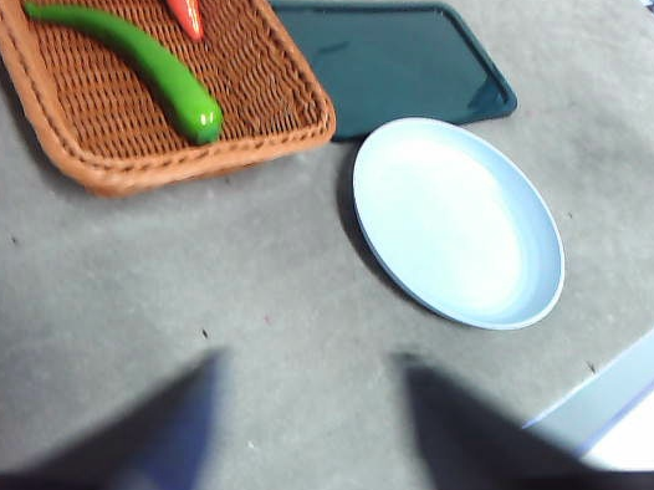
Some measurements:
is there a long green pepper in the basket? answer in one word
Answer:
yes
Is the woven wicker basket located at (118, 169) further away from the camera than the spot at (418, 34)?
Answer:
Nope
Let me know the depth of the spot at (20, 127). Answer in inches. No need to be exact.
Answer:
14
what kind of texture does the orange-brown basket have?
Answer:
woven wicker texture
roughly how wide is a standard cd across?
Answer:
about 12 centimeters
How much distance lies between the spot at (85, 143) and the spot at (418, 34), point to point? Answer in inches. No need to be exact.
Answer:
15
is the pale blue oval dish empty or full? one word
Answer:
empty
